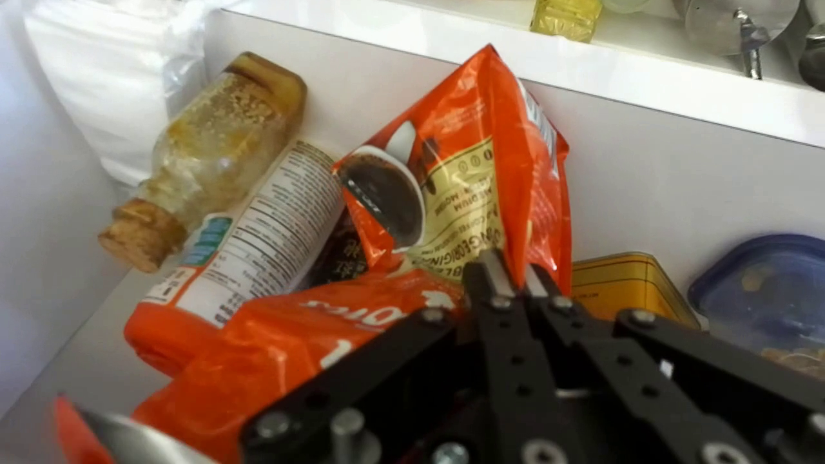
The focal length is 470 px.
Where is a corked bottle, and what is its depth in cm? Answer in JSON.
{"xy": [222, 142], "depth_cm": 20.8}
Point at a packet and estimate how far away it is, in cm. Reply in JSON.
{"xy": [456, 192], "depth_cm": 17.1}
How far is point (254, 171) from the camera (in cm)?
22.9
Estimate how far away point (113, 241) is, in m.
0.190
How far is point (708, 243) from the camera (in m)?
0.235
